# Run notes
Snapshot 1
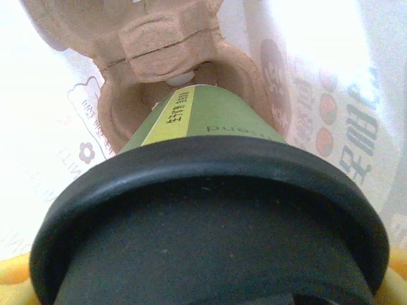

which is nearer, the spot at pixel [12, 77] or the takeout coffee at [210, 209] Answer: takeout coffee at [210, 209]
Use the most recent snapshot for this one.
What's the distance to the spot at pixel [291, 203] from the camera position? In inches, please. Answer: 2.6
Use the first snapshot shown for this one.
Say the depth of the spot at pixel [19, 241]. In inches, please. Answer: 9.8
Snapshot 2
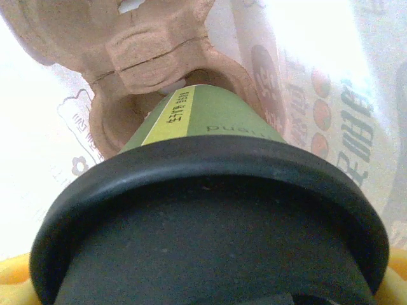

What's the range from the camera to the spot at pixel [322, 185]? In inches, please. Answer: 2.4
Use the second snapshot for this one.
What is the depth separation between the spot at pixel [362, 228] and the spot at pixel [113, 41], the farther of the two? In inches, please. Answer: 3.4
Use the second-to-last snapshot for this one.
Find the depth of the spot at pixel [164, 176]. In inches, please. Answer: 2.3
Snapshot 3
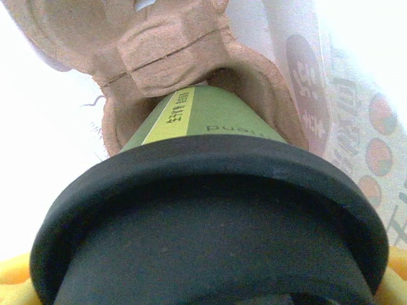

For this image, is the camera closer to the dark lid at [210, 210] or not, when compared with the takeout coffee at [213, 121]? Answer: Yes.
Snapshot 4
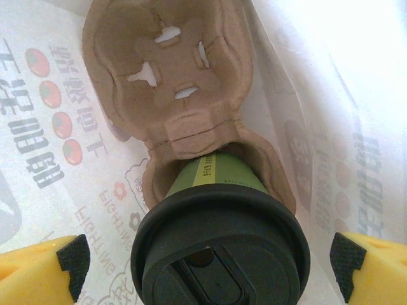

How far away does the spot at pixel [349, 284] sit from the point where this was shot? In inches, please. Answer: 3.2
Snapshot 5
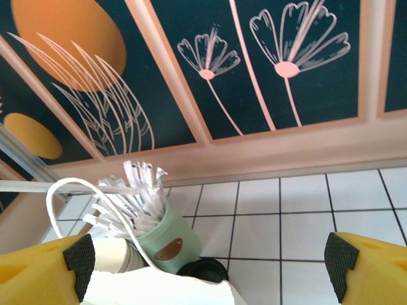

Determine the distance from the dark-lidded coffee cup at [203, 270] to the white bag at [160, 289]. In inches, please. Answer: 10.5
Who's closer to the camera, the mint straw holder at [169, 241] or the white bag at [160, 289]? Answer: white bag
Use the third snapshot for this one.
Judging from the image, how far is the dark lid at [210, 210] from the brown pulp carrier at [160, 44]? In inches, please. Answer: 4.5
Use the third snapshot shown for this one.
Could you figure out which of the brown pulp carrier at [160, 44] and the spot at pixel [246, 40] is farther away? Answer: spot at pixel [246, 40]
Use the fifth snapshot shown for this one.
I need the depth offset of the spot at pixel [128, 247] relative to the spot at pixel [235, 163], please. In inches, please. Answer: -8.4
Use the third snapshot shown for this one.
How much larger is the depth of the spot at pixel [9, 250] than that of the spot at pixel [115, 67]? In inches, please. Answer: 4.4
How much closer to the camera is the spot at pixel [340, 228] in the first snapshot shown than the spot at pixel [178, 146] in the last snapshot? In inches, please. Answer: 22.7
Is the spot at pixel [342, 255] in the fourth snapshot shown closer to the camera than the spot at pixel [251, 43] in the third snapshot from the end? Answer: Yes.
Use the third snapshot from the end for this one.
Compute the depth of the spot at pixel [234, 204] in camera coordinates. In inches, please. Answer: 2.2
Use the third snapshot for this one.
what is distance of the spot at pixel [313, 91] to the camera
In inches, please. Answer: 6.8
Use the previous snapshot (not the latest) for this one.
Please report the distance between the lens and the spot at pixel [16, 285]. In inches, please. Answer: 2.4
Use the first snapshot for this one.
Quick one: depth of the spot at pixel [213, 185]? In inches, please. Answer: 2.6
